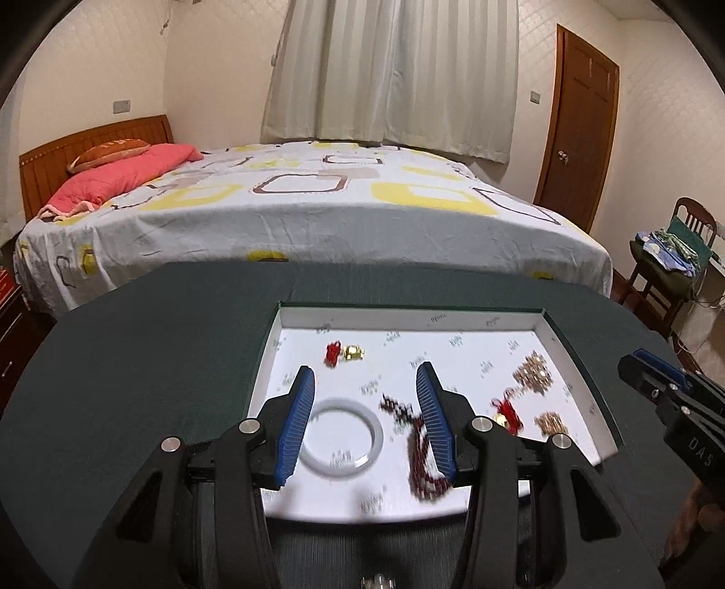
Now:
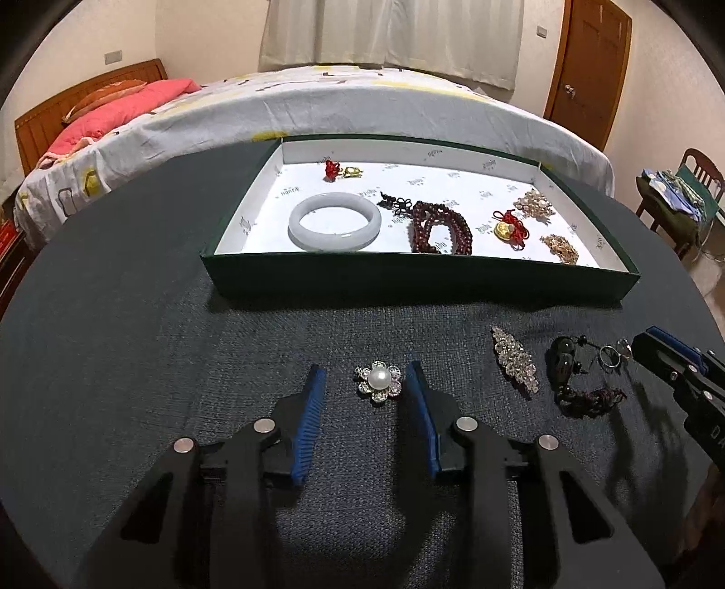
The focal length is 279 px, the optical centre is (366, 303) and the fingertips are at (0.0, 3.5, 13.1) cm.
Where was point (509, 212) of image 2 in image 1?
[508, 398]
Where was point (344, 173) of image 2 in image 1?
[345, 354]
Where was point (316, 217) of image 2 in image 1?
[319, 428]
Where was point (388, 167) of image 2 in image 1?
[389, 339]
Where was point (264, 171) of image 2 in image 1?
[265, 355]
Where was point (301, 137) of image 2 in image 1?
[300, 300]
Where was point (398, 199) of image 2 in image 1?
[399, 404]
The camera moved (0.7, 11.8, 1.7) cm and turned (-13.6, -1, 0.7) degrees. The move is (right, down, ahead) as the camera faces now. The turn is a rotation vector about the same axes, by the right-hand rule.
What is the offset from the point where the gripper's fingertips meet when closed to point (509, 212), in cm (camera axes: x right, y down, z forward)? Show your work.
Match in image 1: (508, 398)
Lens distortion: too large to triangulate
Depth by eye: about 22.2 cm
Right of the camera: about 13.2 cm
Down from the camera: about -8.4 cm
From the fingertips = (right, down, depth) - fingertips = (13.2, -8.4, 22.2) - (0.0, 3.5, 13.1) = (13.2, -11.9, 9.1) cm
Between the fingers? no
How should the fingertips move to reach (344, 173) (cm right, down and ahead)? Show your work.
Match in image 1: (345, 354)
Lens distortion: too large to triangulate
Depth by eye: about 26.1 cm
Right of the camera: about -2.2 cm
Down from the camera: about -13.2 cm
From the fingertips = (right, down, depth) - fingertips = (-2.2, -13.2, 26.1) - (0.0, 3.5, 13.1) = (-2.2, -16.7, 13.0) cm
Between the fingers? no
